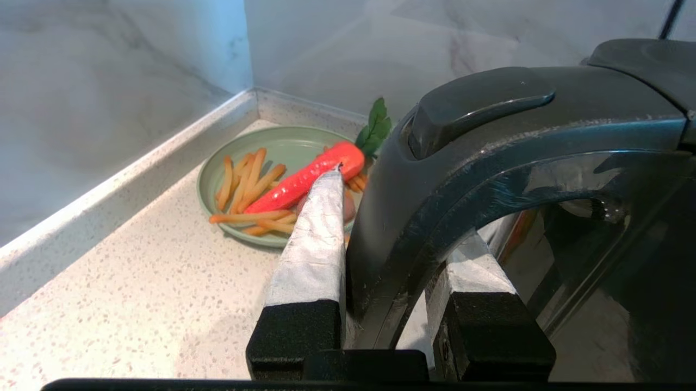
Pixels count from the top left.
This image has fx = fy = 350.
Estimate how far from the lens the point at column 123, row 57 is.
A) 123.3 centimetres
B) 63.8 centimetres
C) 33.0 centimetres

C

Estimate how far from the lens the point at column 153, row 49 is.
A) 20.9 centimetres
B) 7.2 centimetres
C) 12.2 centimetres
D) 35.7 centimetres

D

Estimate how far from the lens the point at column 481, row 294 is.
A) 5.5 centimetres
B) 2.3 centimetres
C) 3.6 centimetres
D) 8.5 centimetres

D

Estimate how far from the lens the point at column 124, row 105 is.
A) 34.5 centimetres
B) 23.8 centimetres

A

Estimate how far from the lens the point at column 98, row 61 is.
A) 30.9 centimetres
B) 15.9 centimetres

A

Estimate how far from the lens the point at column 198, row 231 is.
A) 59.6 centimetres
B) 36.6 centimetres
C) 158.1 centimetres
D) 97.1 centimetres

B

